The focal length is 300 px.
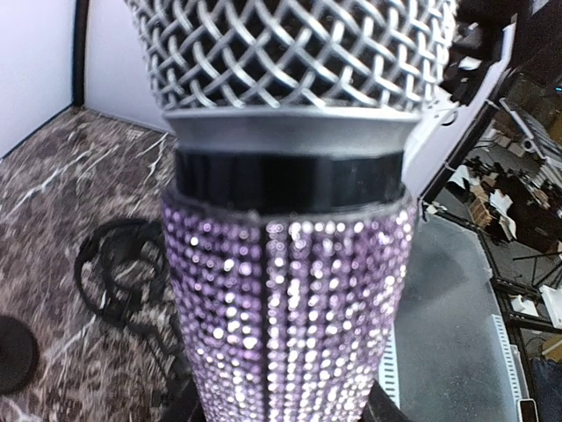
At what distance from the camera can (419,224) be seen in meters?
0.731

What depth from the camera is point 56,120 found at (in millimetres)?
580

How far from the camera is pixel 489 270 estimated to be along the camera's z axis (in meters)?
0.697

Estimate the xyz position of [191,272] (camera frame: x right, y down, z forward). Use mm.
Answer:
(-16, 12, 56)

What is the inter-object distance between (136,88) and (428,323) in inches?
33.86

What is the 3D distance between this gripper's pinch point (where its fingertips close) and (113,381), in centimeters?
31.5

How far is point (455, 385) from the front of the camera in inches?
16.23

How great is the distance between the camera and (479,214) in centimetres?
257.9

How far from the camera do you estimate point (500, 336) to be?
0.529 metres

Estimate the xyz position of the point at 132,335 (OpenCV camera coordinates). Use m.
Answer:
(-0.184, 0.160, 0.340)

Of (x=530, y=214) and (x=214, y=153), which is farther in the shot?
(x=530, y=214)

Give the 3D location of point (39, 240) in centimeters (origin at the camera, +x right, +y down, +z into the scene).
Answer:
(-37.0, 4.5, 37.5)

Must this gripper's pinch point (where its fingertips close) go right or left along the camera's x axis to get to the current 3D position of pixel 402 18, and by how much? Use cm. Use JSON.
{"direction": "right", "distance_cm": 2.0}

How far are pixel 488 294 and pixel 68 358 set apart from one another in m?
0.878

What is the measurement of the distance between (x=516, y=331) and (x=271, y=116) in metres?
0.867

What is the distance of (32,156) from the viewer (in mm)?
481

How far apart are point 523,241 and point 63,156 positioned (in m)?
4.106

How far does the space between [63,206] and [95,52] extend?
0.453 m

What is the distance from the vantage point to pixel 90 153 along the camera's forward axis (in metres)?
0.544

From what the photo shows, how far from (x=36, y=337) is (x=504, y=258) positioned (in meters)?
3.285

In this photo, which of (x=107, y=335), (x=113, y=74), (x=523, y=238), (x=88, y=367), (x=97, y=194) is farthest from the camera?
(x=523, y=238)

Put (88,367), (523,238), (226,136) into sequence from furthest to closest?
(523,238) → (88,367) → (226,136)

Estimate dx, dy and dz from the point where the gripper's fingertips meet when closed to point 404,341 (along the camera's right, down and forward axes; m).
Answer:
(0.224, 0.170, 0.364)

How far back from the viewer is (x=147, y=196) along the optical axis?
515mm

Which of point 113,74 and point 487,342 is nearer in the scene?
point 487,342

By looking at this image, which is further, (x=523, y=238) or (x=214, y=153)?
(x=523, y=238)

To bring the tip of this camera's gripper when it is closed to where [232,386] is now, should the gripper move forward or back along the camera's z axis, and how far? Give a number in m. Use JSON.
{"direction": "back", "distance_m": 0.032}
